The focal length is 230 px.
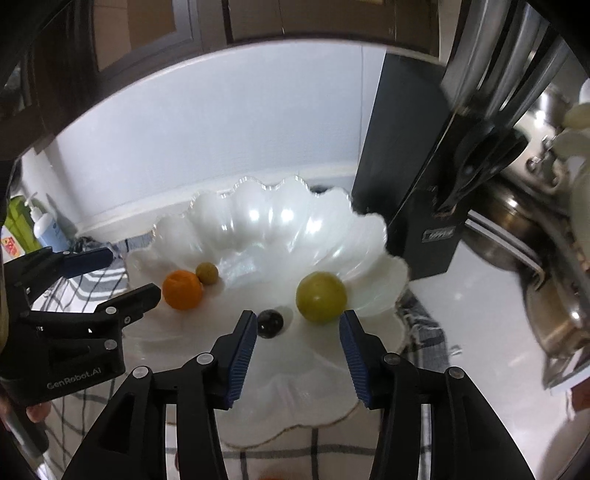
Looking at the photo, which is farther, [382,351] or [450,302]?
[450,302]

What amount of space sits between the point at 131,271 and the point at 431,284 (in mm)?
340

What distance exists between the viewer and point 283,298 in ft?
0.76

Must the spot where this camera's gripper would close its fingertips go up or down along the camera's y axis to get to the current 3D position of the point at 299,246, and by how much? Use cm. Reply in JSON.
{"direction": "up", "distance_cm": 4.6}

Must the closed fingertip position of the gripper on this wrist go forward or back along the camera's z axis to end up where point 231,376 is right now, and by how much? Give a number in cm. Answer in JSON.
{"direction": "back", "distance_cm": 5.8}

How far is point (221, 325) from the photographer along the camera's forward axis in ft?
0.71

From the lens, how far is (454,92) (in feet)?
0.29

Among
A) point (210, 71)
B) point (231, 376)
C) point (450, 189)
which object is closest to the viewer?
point (231, 376)

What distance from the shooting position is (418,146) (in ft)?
0.45

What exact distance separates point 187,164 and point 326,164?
8.18 inches

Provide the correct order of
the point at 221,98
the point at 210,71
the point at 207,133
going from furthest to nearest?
the point at 207,133, the point at 221,98, the point at 210,71

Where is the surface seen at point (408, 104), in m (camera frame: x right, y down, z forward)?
(0.084, -0.115, 0.131)

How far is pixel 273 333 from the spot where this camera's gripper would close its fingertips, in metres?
0.08

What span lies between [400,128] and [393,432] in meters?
0.20

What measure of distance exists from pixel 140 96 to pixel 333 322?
1.190ft

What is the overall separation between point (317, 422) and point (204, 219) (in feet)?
0.83

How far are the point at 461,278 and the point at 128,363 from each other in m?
0.37

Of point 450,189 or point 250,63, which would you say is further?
point 250,63

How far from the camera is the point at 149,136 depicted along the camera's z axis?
0.783ft

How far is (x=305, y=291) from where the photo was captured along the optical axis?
0.20 metres

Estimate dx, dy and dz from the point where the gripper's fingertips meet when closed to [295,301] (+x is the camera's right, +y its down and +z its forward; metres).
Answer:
(-0.004, 0.011, 0.098)

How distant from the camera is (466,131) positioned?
0.10 meters

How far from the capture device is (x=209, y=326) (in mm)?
214

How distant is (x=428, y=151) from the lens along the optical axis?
4.99 inches

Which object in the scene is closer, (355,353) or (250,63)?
(355,353)

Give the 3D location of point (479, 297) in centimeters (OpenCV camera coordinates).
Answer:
(22.6, 5.4, 21.3)

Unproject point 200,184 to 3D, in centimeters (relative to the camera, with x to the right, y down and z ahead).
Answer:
(-15.0, -10.6, 31.4)
